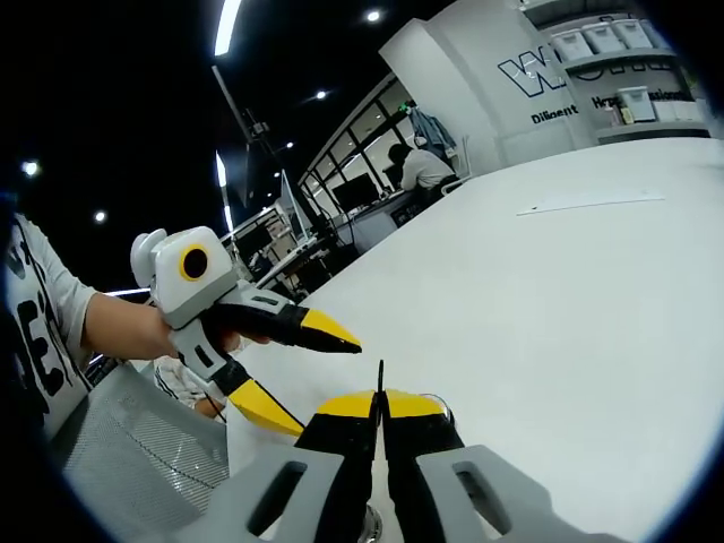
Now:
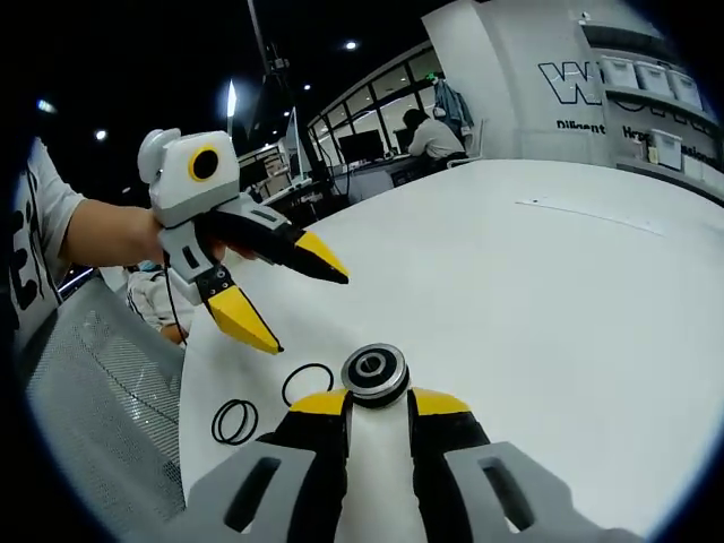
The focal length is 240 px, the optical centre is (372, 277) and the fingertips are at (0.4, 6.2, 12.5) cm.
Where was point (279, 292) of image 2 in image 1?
[302, 364]
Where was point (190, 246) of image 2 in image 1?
[201, 344]
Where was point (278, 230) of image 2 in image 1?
[281, 313]
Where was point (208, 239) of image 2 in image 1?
[218, 330]
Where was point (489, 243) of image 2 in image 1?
[499, 266]
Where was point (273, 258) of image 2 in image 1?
[284, 340]
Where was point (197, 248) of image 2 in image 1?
[208, 345]
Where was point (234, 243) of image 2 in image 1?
[244, 330]
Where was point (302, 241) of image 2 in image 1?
[307, 320]
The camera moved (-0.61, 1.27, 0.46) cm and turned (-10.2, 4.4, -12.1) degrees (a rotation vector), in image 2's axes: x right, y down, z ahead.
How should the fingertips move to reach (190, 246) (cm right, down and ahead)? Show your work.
Match in image 1: (201, 344)
Lens distortion: too large to triangulate
Depth by eye ≈ 13.4 cm
Right of the camera ≈ -13.0 cm
Down from the camera ≈ -2.3 cm
Offset = (right, down, depth) − fingertips = (-13.0, -2.3, 13.4) − (0.4, 6.2, 12.5) = (-13.4, -8.5, 0.9) cm
Would the fingertips close on that exact spot? no
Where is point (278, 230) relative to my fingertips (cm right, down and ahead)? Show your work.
Match in image 1: (281, 313)
Lens distortion: too large to triangulate
Depth by eye ≈ 17.6 cm
Right of the camera ≈ -7.4 cm
Down from the camera ≈ -3.8 cm
Offset = (right, down, depth) − fingertips = (-7.4, -3.8, 17.6) − (0.4, 6.2, 12.5) = (-7.8, -10.0, 5.1) cm
Would the fingertips close on that exact spot? no
